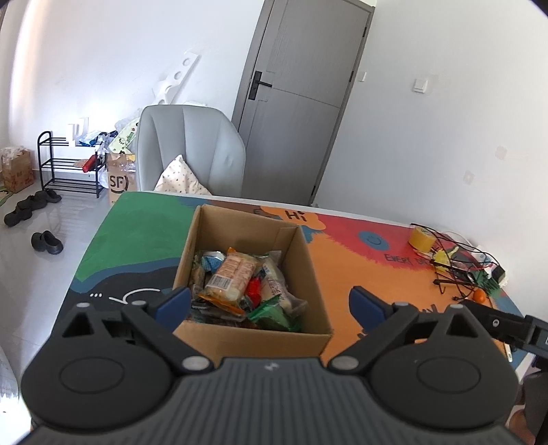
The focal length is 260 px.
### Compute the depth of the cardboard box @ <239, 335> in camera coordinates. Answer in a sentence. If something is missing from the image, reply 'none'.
The estimated depth of the cardboard box @ <239, 335> from the camera is 8.2 inches.

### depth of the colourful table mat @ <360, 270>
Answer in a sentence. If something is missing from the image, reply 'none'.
The colourful table mat @ <360, 270> appears at a camera distance of 20.0 inches.

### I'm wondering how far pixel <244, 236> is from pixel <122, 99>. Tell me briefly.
Straight-line distance, pixel <122, 99> to pixel <244, 236>: 72.9 inches.

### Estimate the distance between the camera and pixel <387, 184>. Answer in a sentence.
Judging by eye, pixel <387, 184> is 54.8 inches from the camera.

